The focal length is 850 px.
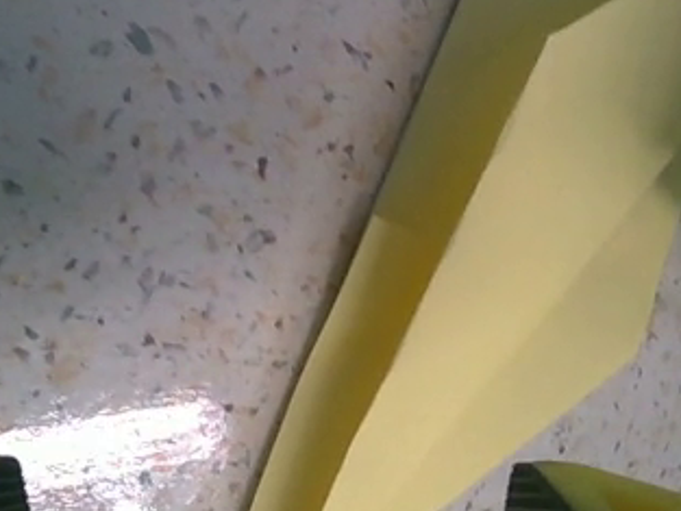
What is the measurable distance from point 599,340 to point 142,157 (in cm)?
12.2

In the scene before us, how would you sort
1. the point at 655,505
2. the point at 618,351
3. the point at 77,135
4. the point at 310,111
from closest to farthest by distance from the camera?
the point at 655,505 < the point at 77,135 < the point at 310,111 < the point at 618,351

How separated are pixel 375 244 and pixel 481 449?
0.183 feet

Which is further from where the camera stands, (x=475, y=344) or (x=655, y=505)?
(x=475, y=344)

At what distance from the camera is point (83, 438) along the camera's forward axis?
12.7cm

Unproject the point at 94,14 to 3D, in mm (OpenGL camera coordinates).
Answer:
(-34, 34, -113)

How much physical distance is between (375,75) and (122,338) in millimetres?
62

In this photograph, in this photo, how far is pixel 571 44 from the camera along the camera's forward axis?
0.140 m

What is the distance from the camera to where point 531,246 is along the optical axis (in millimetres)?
154

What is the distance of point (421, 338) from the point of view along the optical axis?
142 mm

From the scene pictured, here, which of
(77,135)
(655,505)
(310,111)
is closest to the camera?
(655,505)

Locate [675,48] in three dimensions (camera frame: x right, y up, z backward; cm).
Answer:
(6.2, 3.9, -16.1)

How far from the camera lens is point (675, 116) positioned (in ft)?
0.555

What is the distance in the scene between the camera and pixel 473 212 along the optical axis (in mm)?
140

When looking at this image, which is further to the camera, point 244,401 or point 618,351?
point 618,351

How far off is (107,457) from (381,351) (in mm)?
51

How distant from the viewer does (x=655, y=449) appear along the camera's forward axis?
23.0 centimetres

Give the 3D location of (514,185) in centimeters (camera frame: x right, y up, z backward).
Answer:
(2.9, 1.2, -14.5)

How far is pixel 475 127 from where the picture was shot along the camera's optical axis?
0.504ft

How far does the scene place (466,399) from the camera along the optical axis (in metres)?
0.158

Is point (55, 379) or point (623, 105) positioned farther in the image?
point (623, 105)

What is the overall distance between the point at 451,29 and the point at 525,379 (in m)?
0.077
